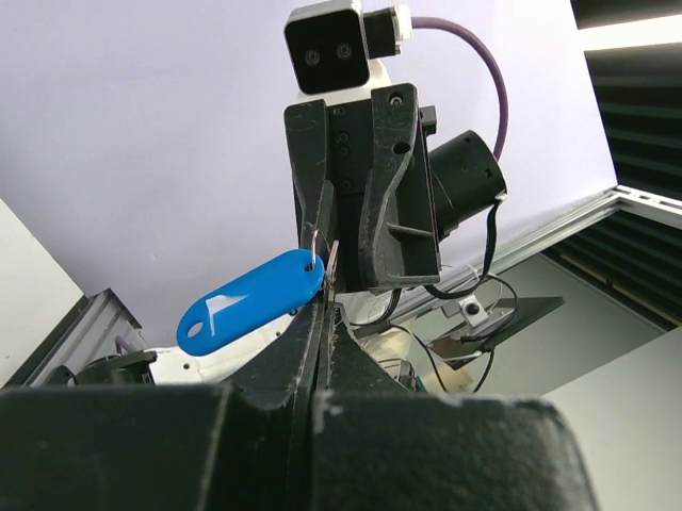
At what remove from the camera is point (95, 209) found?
66.0 centimetres

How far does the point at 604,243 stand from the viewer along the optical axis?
9.915 feet

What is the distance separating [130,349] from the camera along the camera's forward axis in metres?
0.697

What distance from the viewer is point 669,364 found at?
2.429m

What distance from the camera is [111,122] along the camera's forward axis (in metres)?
0.622

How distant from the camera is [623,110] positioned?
234.0cm

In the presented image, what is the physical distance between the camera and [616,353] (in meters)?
2.654

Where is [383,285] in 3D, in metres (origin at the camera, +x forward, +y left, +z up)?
(0.153, -0.016, -0.009)

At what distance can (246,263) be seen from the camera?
2.458 ft

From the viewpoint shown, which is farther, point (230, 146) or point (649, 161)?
point (649, 161)

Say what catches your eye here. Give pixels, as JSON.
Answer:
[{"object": "keyring", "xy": [250, 301]}]

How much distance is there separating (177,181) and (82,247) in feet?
0.624

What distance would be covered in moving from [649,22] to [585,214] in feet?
6.313

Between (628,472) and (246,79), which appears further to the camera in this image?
(628,472)

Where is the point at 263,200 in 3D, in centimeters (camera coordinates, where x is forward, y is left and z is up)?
(71.3, 12.7, 10.1)

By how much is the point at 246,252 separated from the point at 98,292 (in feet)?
0.849

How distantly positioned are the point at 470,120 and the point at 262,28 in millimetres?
371

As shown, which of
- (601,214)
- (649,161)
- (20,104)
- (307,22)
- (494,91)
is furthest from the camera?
(649,161)
